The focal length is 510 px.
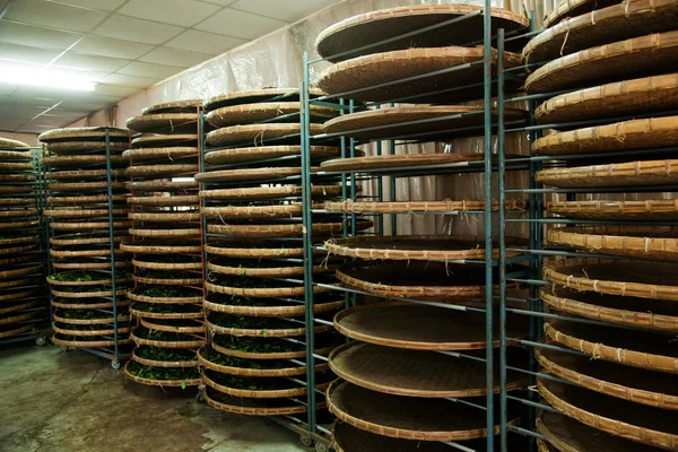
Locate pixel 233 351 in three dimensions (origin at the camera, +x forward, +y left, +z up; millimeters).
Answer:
(3953, 814, -971)

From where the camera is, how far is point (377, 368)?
9.89 ft

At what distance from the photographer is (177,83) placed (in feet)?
23.8

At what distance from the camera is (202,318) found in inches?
196

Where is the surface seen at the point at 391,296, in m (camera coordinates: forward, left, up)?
(2.73, -0.28, -0.38)

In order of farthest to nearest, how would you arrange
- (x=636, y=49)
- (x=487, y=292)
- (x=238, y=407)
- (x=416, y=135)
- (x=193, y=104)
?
(x=193, y=104) > (x=238, y=407) > (x=416, y=135) > (x=487, y=292) > (x=636, y=49)

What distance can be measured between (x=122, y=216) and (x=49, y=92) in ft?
11.6

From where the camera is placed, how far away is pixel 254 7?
4.91 metres

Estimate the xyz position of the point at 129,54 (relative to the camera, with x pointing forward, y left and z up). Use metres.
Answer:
(6.43, 2.63, 2.15)

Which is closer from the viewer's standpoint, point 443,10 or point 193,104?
point 443,10

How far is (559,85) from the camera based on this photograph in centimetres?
236

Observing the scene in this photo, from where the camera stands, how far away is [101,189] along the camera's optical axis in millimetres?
5949

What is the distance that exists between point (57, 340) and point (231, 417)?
2.92 m

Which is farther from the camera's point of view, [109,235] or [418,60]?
[109,235]

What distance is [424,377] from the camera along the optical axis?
2.84m

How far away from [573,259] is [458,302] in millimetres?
911

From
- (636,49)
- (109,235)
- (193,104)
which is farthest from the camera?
(109,235)

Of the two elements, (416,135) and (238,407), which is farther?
(238,407)

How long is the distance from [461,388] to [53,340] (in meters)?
5.36

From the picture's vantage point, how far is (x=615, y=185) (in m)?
2.25

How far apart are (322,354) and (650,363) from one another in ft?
7.94

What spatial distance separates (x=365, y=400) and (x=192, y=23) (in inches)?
165

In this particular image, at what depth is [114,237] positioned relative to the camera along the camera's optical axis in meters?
5.93
